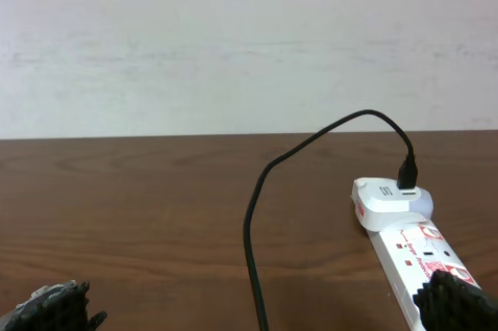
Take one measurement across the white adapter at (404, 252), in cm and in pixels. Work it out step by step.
Real size ≈ 6.7 cm
Opposite edges: (381, 263), (441, 235)
Size in pixels = sqrt((441 - 381)^2 + (263 - 235)^2) = 66 px
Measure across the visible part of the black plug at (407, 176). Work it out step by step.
Real size ≈ 3.3 cm
Opposite edges: (407, 155), (407, 188)
Size in pixels = 188 - 155 = 33 px
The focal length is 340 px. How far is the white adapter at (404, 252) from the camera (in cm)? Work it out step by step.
Distance = focal length * real size / size in pixels = 340 * 6.7 / 66 = 34.5 cm
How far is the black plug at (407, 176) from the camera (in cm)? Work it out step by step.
Distance = focal length * real size / size in pixels = 340 * 3.3 / 33 = 34.0 cm
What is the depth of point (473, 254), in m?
0.336
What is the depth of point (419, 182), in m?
0.447
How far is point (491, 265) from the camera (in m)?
0.322
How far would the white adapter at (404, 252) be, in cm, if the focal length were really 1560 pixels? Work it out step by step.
Distance = focal length * real size / size in pixels = 1560 * 6.7 / 66 = 158.4 cm
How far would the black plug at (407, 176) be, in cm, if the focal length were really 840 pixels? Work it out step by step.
Distance = focal length * real size / size in pixels = 840 * 3.3 / 33 = 84.0 cm
